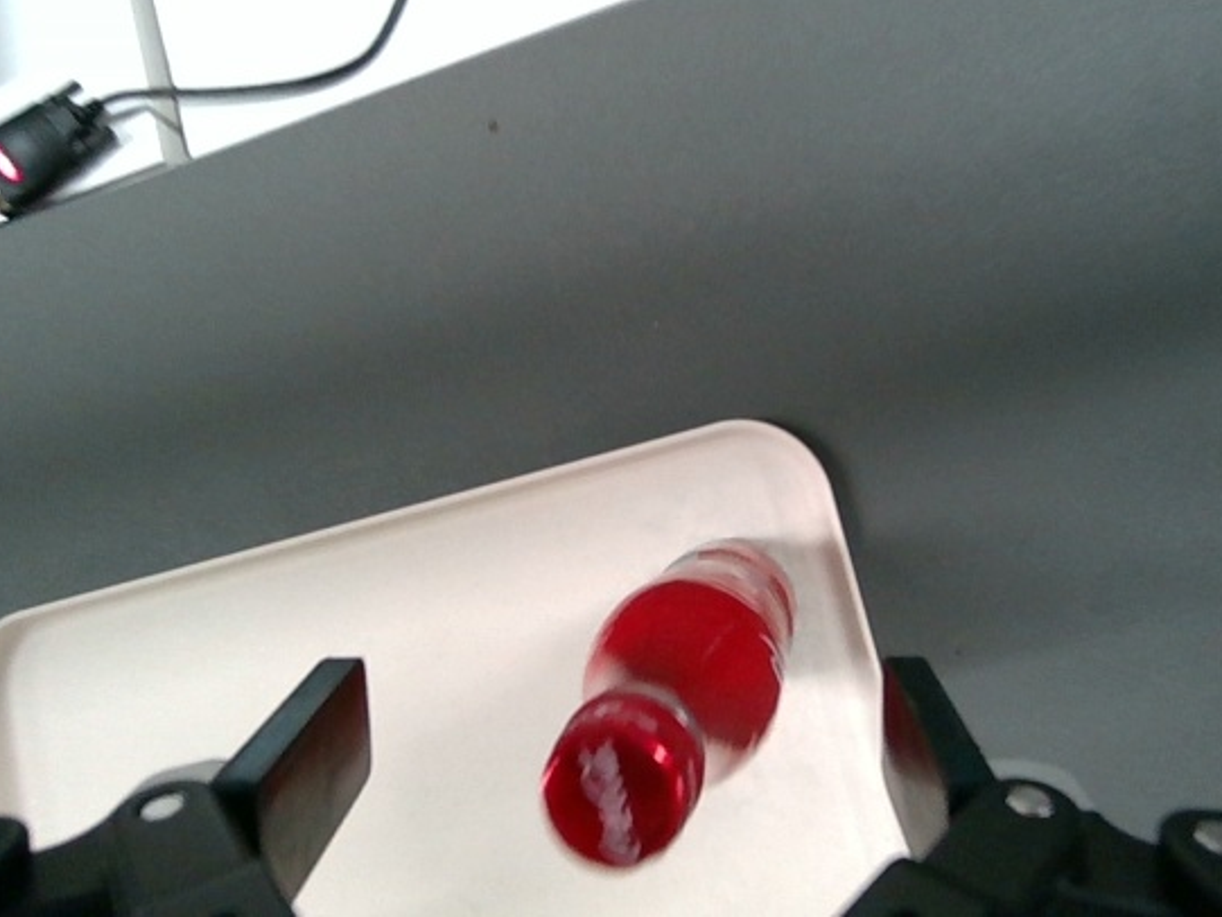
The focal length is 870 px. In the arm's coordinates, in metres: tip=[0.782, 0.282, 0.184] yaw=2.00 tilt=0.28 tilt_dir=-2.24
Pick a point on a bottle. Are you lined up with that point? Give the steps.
Bottle: pixel (687, 658)
Where the gripper would land: (660, 626)
Gap right in the picture ≈ 0.007 m
Gap up in the picture ≈ -0.006 m
Picture right, in the arm's axes = (cos(yaw), sin(yaw)) = (cos(2.00), sin(2.00)) = (-0.416, 0.909)
Picture up, in the arm's axes = (-sin(yaw), cos(yaw)) = (-0.909, -0.416)
Move = gap right × picture right + gap up × picture up = 0.007 × (-0.416, 0.909) + (-0.006) × (-0.909, -0.416) = (0.003, 0.009) m
Target = tip + move = (0.782, 0.282) + (0.003, 0.009) = (0.785, 0.291) m
Length of the move = √(0.003² + 0.009²) = 0.009 m
Lined up (within 0.02 m)? 0.009 < 0.02, so yes
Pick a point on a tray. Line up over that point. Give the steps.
Tray: pixel (470, 599)
Where the gripper would land: (660, 626)
Gap right in the picture ≈ -0.095 m
Gap up in the picture ≈ -0.010 m (measured in the arm's xy plane; from this camera angle, the point appears above the landing spot)
Picture right, in the arm's axes = (cos(yaw), sin(yaw)) = (cos(2.00), sin(2.00)) = (-0.416, 0.909)
Picture up, in the arm's axes = (-sin(yaw), cos(yaw)) = (-0.909, -0.416)
Move = gap right × picture right + gap up × picture up = -0.095 × (-0.416, 0.909) + (-0.010) × (-0.909, -0.416) = (0.049, -0.082) m
Target = tip + move = (0.782, 0.282) + (0.049, -0.082) = (0.831, 0.200) m
Length of the move = √(0.049² + (-0.082)²) = 0.096 m
Lined up before the move (within 0.02 m)? 0.096 ≥ 0.02, so no
